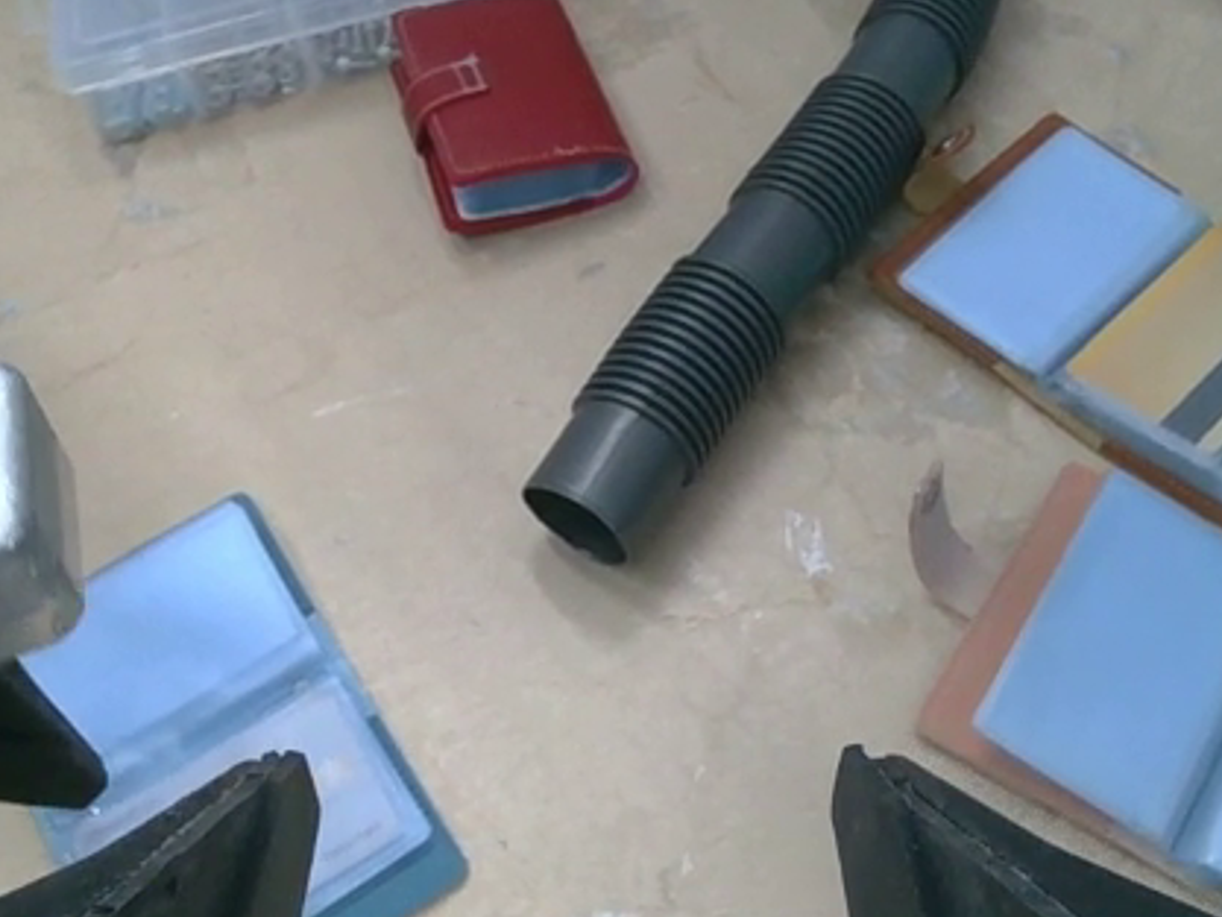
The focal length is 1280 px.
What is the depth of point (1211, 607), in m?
0.36
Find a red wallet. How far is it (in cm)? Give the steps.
Pixel: (520, 142)
Endpoints: (415, 137), (595, 77)
Span in pixels = √((595 - 415)² + (137 - 77)²) = 190 px
True span ≈ 7.4 cm
Depth = focal length · true span / span in pixels = 1280 · 7.4 / 190 = 49.9 cm
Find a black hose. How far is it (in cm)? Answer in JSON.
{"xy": [693, 353], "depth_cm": 40.1}
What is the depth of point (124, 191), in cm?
52.8
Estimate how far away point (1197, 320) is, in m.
0.41
